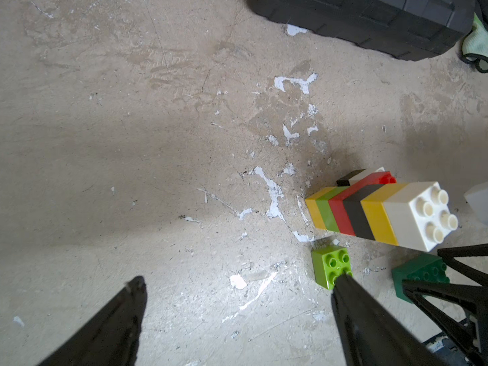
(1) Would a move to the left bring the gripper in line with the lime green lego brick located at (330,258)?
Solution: nope
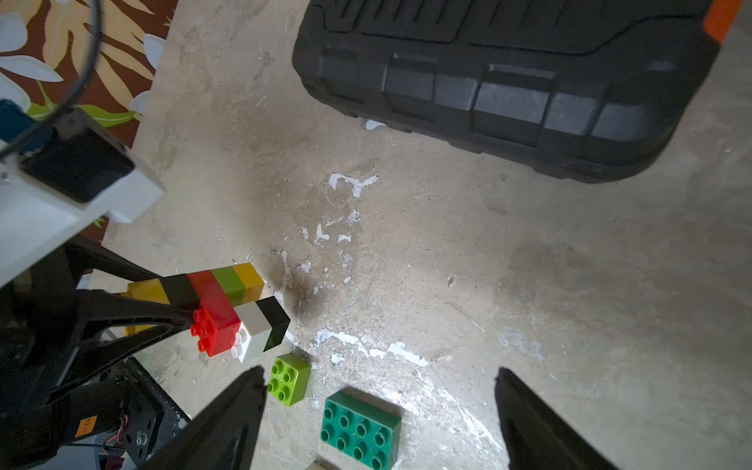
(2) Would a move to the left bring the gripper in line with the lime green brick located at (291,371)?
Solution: yep
